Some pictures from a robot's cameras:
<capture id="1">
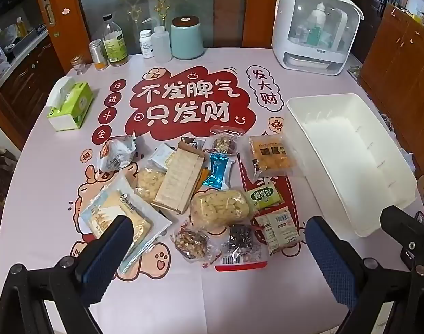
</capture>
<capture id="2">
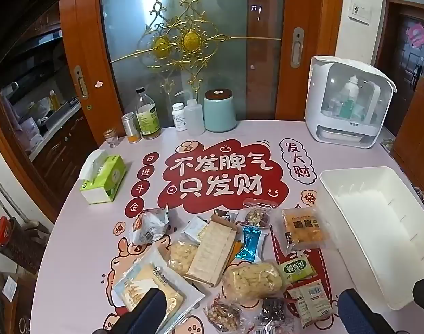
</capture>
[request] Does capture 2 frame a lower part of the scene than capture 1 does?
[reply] no
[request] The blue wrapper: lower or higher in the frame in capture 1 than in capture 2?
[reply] higher
